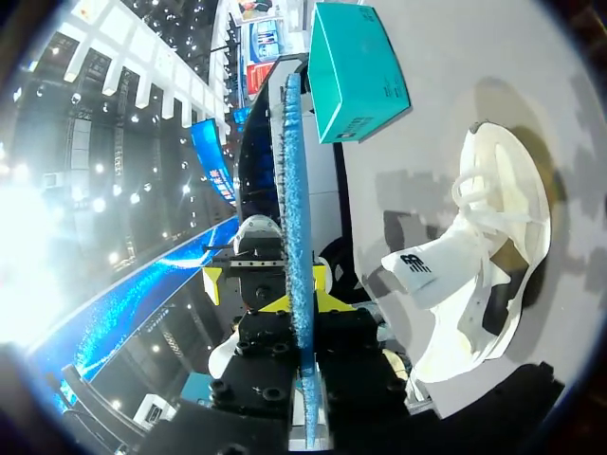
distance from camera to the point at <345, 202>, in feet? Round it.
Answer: 9 feet
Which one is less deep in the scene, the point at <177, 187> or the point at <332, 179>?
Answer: the point at <332, 179>
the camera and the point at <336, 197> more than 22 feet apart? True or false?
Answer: false
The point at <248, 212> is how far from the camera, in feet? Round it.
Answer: 9 feet
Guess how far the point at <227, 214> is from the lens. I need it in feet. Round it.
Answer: 23 feet
